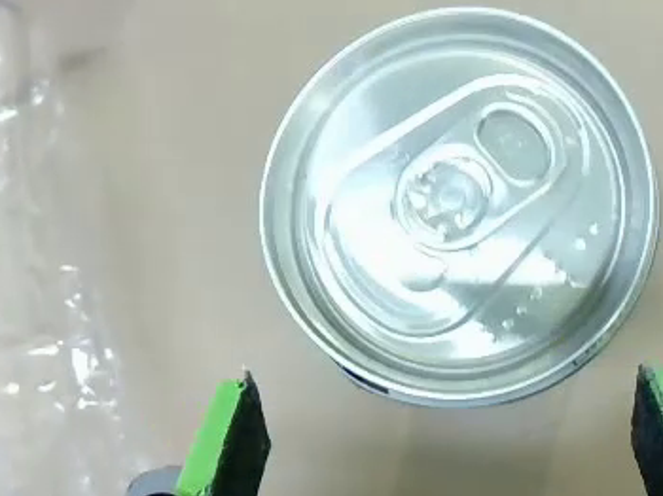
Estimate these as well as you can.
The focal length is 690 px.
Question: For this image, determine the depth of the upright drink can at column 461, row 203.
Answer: About 9.2 cm.

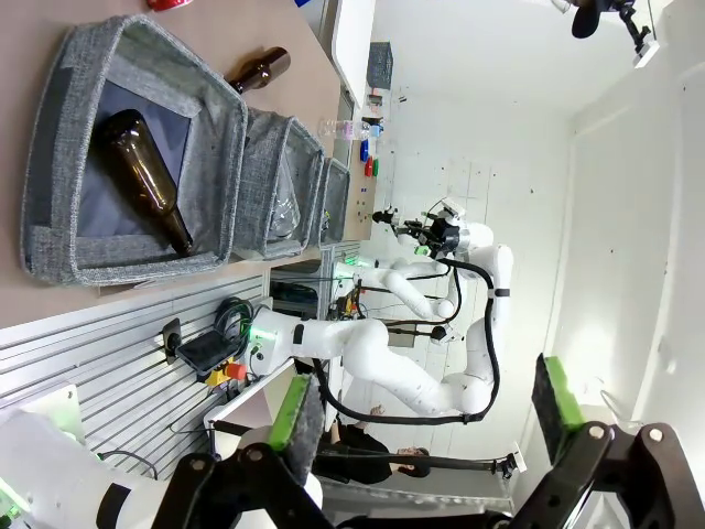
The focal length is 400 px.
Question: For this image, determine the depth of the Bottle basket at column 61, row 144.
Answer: About 24.1 cm.

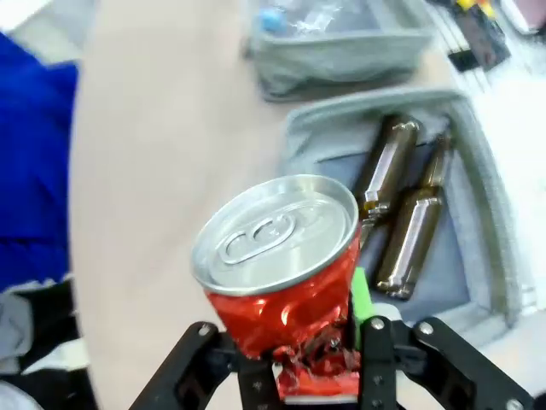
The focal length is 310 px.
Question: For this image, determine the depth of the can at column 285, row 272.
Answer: About 7.7 cm.

